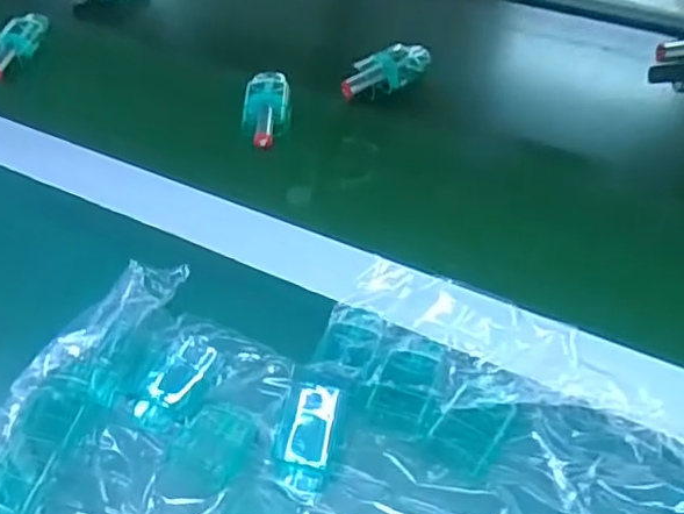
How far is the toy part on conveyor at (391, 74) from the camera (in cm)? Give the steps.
Endpoints: (341, 92), (429, 51)
Physical span: about 7.6 cm
Apparent span = sqrt((429 - 341)^2 + (92 - 51)^2) = 97 px
Focal length: about 700 px
Depth = focal length * physical span / apparent span = 700 * 7.6 / 97 = 54.8 cm
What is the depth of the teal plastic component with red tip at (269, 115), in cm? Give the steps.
Endpoints: (268, 71), (264, 149)
Physical span: about 6.1 cm
Apparent span = sqrt((268 - 264)^2 + (149 - 71)^2) = 78 px
Depth = focal length * physical span / apparent span = 700 * 6.1 / 78 = 54.7 cm
